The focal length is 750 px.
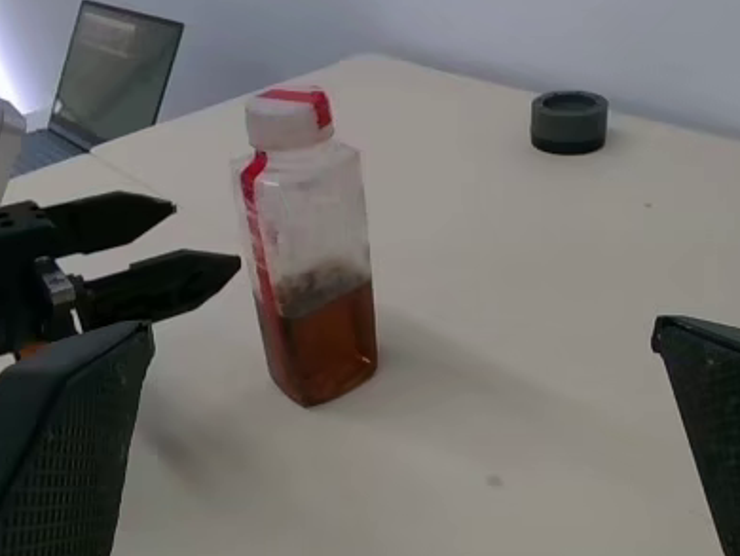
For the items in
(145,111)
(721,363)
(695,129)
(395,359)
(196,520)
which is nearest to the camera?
(721,363)

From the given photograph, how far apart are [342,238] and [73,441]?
0.28 meters

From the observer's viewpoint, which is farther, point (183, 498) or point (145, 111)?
point (145, 111)

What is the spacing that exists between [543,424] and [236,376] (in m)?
0.17

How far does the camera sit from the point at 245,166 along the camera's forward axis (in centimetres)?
33.1

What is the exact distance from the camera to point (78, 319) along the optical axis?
0.33 metres

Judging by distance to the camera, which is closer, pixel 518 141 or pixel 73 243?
pixel 73 243

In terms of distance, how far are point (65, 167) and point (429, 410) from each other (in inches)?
18.77

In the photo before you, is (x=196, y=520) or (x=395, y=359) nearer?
(x=196, y=520)

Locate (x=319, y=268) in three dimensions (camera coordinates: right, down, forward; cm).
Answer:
(-2.4, -0.4, 34.8)

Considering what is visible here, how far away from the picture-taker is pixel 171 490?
34.5cm

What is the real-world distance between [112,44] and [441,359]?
717 millimetres

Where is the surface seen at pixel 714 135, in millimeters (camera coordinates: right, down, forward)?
(286, -119, 633)

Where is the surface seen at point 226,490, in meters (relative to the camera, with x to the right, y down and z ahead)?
(-0.067, 0.099, 0.343)

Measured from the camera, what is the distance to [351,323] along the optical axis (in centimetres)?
37.4

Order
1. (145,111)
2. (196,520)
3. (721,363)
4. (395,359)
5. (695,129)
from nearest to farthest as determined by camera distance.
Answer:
(721,363) → (196,520) → (395,359) → (695,129) → (145,111)

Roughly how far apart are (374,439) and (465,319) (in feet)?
0.35

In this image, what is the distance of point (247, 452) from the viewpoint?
0.36 m

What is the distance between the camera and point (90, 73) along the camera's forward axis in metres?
0.95

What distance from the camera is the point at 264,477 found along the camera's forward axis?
34.9 cm

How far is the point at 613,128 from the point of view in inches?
25.91

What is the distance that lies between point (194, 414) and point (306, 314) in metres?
0.09

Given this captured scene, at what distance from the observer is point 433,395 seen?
0.39 metres
